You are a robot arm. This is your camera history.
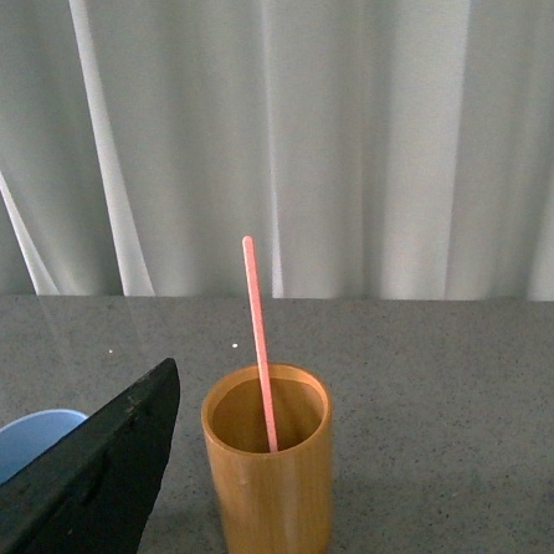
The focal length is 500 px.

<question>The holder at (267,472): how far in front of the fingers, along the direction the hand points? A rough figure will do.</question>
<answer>11 cm more.</answer>
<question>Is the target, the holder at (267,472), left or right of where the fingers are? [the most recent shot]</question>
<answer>From what I can see, left.</answer>
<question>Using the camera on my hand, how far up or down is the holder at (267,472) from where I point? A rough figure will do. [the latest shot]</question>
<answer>Estimate: 18 cm down.</answer>
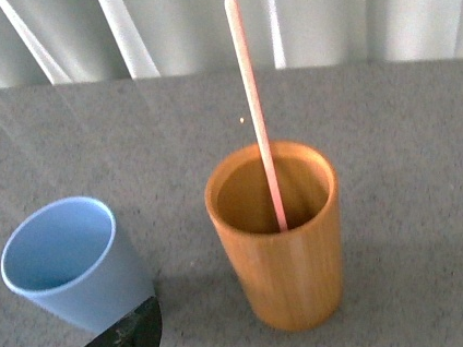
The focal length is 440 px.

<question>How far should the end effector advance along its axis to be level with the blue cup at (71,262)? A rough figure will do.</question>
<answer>Still 20 cm.</answer>
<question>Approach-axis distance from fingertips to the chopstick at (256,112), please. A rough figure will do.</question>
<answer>About 18 cm.</answer>
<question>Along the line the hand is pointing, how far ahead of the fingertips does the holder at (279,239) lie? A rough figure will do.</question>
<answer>Roughly 12 cm.</answer>
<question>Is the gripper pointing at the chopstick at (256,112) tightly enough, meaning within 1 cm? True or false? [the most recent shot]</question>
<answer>false</answer>
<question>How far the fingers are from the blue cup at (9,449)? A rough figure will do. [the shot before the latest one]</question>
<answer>The gap is 34 cm.</answer>
